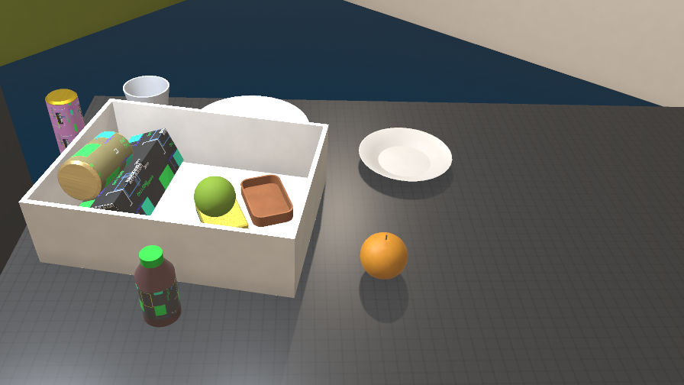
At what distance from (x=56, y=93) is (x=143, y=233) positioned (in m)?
0.382

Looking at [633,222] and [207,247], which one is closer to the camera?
[207,247]

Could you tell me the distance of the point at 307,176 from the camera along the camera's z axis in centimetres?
114.5

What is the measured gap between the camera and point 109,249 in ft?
2.984

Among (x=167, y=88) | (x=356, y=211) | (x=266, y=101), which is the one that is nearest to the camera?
(x=356, y=211)

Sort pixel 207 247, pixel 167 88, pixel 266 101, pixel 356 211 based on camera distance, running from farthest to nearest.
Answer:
pixel 266 101
pixel 167 88
pixel 356 211
pixel 207 247

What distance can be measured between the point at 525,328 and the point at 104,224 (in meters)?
0.627

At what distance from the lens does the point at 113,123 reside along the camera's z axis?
1.118 metres

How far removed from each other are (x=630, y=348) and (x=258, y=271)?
0.544 m

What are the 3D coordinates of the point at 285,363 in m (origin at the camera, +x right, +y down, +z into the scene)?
(-0.077, 0.230, 0.827)

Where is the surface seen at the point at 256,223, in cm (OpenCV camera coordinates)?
(-14.4, 5.2, 103.2)

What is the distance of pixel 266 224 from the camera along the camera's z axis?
103.4 centimetres

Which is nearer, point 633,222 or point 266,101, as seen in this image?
point 633,222

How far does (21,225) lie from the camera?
1440mm

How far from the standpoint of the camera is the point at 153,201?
1.015 meters

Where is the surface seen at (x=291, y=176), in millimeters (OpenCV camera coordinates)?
(-95, -29, 1147)

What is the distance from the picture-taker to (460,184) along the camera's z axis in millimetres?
1160

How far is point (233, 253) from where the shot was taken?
87.8 centimetres

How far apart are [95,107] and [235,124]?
0.400m

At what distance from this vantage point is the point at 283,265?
2.883 ft

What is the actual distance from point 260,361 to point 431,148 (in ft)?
1.928

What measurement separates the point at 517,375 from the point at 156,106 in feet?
2.443
